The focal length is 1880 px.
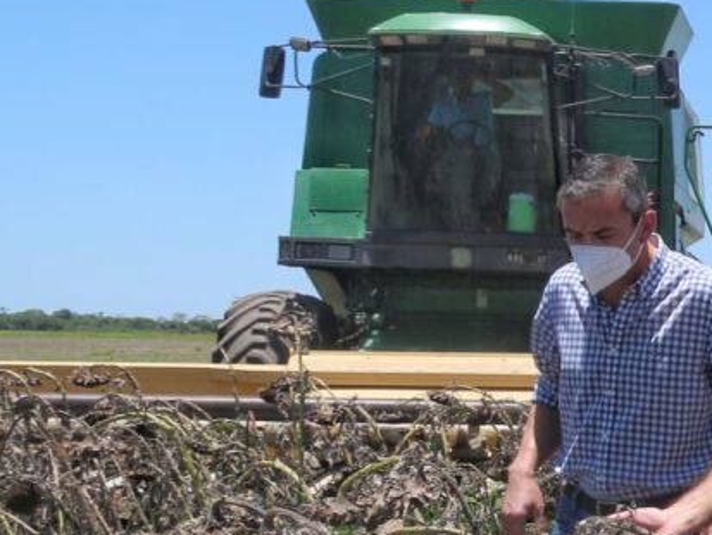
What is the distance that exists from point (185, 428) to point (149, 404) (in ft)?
1.26

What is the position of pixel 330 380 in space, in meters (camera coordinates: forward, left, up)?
(7.90, 0.11, -0.47)

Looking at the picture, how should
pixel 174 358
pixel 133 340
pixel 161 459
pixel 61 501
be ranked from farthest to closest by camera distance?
pixel 133 340 > pixel 174 358 > pixel 161 459 > pixel 61 501

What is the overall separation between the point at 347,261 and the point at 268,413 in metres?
3.51

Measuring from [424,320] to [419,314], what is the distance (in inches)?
1.7

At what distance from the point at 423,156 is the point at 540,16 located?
70.2 inches

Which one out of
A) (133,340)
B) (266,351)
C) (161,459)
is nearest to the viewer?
(161,459)

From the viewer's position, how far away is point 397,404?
697 cm

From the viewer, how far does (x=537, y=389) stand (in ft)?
14.9

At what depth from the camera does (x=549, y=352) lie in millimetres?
4456

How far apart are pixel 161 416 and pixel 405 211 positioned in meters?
5.75

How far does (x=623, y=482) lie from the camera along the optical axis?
4115 millimetres

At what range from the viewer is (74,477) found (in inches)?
172

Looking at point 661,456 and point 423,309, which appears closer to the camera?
point 661,456

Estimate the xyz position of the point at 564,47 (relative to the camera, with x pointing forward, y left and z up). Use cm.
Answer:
(1071, -119, 125)

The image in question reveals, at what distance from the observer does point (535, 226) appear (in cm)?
1072

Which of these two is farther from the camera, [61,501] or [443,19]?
[443,19]

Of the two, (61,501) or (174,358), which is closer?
(61,501)

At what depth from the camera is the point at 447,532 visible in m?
2.79

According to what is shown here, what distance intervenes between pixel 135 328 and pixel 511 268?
70527 mm

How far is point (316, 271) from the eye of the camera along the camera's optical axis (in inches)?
447

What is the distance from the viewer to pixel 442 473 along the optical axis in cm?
389

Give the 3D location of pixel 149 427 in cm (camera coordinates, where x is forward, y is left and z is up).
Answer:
(527, 58, -44)
